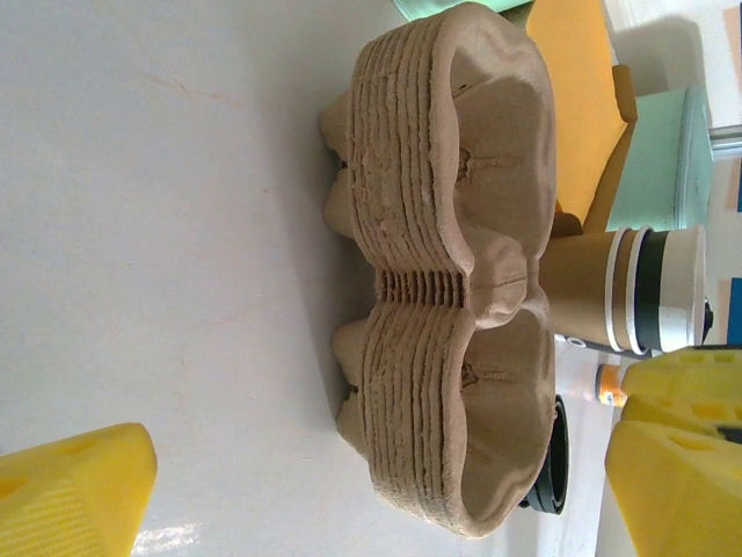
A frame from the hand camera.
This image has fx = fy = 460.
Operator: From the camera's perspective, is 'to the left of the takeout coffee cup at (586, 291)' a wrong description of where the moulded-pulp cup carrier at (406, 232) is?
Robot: No
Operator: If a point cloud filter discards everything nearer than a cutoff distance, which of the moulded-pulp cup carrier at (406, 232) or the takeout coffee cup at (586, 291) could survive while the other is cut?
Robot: The takeout coffee cup
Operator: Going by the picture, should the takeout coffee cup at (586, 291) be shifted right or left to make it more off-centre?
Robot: Right
